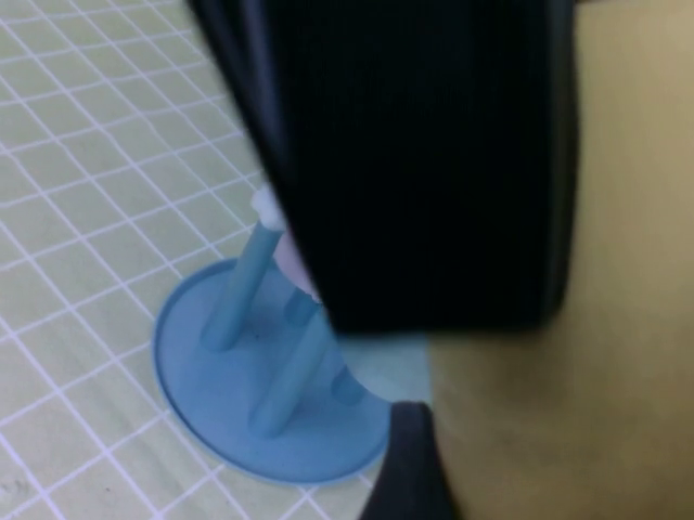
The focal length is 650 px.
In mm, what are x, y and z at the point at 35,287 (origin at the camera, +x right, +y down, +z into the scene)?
(-203, 13, 442)

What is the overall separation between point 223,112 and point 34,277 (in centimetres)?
27.5

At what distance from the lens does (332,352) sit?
49.9 cm

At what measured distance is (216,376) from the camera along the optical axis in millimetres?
446

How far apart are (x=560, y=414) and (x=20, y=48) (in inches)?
25.19

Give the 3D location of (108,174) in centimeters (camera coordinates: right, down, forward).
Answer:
(-18.7, -7.6, 53.6)

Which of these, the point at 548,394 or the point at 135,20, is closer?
the point at 548,394

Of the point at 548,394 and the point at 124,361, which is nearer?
the point at 548,394

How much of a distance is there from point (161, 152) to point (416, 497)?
0.533 meters

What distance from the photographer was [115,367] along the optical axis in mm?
427

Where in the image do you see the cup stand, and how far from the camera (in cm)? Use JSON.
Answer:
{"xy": [207, 369], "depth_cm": 44.7}

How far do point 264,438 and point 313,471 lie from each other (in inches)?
1.55

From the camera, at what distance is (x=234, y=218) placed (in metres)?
0.560

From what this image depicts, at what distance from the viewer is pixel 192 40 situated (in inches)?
27.79

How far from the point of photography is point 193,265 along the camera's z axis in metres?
0.507

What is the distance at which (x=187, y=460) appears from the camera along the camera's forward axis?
0.405 m

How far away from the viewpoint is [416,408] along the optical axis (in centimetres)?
11.2

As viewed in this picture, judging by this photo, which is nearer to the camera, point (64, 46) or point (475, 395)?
point (475, 395)
